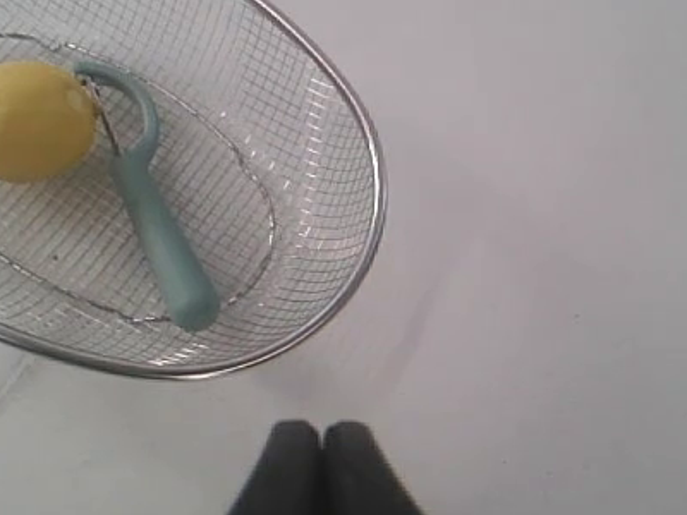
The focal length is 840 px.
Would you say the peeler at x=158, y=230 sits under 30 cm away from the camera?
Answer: No
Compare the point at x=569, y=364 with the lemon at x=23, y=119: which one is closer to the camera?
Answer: The lemon at x=23, y=119
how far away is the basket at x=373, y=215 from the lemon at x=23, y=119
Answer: 16.5 cm
